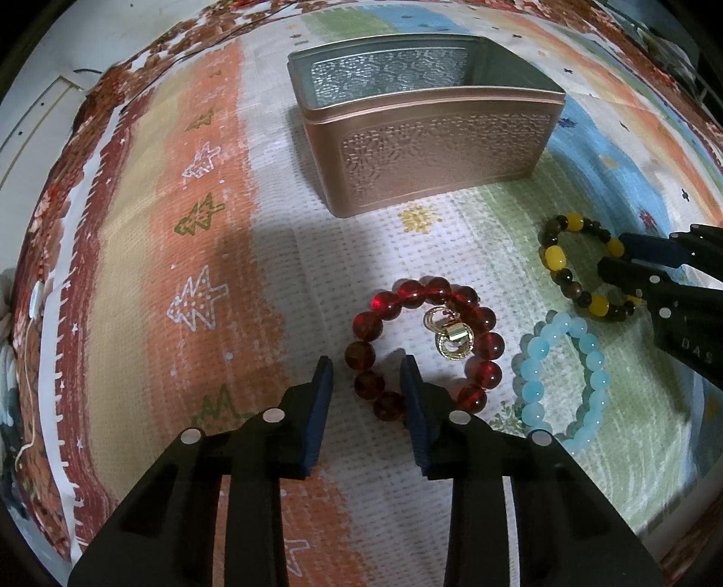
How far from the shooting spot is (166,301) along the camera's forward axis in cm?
13.8

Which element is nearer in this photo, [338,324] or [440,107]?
[440,107]

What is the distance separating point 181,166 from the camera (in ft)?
0.602

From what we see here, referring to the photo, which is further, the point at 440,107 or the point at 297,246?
the point at 297,246

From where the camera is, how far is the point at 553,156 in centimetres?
15.7

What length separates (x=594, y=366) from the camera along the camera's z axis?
10.9 centimetres

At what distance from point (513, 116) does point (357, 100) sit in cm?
8.0

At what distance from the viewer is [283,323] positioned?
128mm

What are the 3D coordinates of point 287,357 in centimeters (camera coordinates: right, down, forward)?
(-3.6, 2.7, 12.2)

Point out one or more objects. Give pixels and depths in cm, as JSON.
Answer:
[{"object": "open metal tin", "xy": [434, 136], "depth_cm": 10.8}]

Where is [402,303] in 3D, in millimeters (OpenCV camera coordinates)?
(17, 2, 126)

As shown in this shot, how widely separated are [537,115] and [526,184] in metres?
0.057

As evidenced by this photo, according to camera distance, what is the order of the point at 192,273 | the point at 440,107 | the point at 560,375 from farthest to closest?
the point at 192,273
the point at 560,375
the point at 440,107

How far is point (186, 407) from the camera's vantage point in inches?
4.54

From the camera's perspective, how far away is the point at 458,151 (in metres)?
0.120

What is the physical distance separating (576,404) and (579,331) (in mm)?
40

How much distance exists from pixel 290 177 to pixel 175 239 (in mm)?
92

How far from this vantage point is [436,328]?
12.5cm
